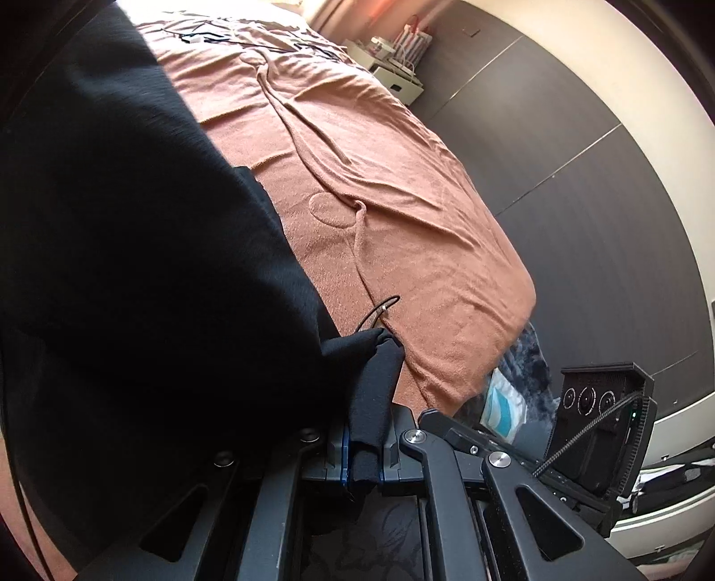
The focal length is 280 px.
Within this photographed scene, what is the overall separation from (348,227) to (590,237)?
126.8 centimetres

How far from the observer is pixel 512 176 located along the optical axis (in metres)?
1.078

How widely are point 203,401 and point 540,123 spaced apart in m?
1.521

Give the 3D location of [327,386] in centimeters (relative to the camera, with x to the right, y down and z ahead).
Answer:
(-1.2, 2.9, 10.0)

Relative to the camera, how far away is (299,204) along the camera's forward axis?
0.856ft

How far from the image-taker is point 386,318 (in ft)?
0.855

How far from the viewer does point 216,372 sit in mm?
73

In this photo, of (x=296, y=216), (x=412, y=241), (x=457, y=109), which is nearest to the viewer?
(x=296, y=216)

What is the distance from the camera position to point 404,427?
3.58 inches

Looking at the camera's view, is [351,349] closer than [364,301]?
Yes

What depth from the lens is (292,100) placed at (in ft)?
1.147

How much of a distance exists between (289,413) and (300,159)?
0.994 ft

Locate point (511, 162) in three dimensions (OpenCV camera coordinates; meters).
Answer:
(0.747, -0.722, 1.049)

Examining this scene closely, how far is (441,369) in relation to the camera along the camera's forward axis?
0.267 metres

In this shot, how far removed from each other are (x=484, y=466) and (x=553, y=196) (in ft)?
4.544

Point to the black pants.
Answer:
(134, 267)

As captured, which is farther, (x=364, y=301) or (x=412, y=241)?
(x=412, y=241)

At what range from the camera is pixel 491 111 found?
99.9 centimetres
